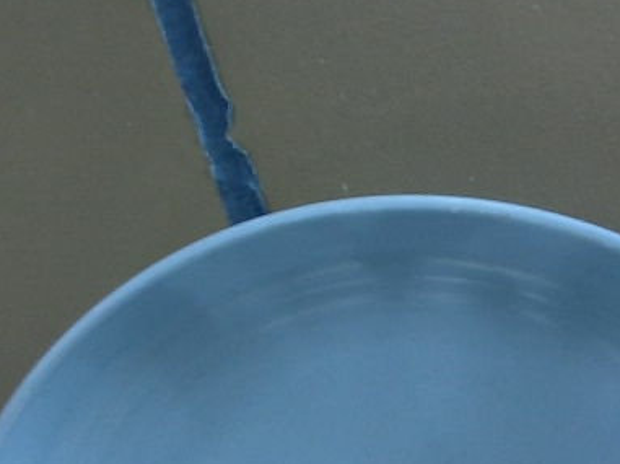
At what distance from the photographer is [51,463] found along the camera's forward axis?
0.530ft

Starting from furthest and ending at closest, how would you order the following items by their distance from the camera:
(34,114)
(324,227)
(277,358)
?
(34,114)
(277,358)
(324,227)

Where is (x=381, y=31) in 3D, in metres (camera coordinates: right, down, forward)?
(0.016, -0.044, 0.166)

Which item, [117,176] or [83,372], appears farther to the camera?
[117,176]

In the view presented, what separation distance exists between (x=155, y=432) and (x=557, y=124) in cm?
11.0

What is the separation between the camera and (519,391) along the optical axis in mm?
153

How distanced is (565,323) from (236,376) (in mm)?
70

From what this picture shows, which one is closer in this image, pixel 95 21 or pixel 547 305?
pixel 547 305

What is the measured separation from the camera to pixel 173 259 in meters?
0.146

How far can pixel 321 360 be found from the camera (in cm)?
16.2

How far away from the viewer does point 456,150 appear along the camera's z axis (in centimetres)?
16.2

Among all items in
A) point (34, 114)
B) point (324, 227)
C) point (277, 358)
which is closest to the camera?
point (324, 227)

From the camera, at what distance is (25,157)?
0.609 feet

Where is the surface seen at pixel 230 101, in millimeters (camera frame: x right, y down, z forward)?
(-18, -30, 174)

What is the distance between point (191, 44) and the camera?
17.6cm

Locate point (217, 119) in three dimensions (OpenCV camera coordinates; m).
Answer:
(-0.021, -0.026, 0.175)

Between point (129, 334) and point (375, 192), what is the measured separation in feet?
0.196

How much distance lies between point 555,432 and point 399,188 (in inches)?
2.41

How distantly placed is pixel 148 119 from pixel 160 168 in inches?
0.46

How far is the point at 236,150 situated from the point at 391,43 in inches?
1.66

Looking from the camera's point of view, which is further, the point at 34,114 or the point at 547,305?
the point at 34,114

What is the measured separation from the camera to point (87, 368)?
0.509ft

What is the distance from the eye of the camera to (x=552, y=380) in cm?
15.1
